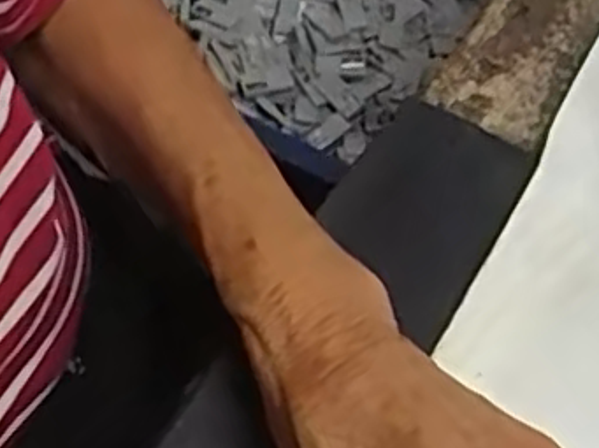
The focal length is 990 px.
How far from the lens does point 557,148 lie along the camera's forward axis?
0.364 m

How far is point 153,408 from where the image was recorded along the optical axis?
400mm

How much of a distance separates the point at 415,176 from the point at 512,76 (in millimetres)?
70

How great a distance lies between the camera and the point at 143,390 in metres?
0.403

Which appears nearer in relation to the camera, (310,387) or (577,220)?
(310,387)

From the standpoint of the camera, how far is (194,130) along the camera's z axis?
304 millimetres

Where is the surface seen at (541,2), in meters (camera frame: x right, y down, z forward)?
(0.099, -0.091, 0.408)

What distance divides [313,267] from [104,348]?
15.8 centimetres

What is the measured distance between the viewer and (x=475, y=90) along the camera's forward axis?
0.383m

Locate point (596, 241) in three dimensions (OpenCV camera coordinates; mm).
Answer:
(108, 6, 356)

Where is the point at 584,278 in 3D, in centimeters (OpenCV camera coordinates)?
(10.3, 2.0, 35.6)

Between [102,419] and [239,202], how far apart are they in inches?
6.00

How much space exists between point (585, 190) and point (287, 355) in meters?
0.155

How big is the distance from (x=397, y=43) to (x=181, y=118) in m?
0.302

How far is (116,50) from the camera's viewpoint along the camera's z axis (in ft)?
1.050

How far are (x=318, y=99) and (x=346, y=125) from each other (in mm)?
22

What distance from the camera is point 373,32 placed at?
0.582 m

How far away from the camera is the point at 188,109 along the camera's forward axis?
0.310 m

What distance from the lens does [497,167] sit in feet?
1.133
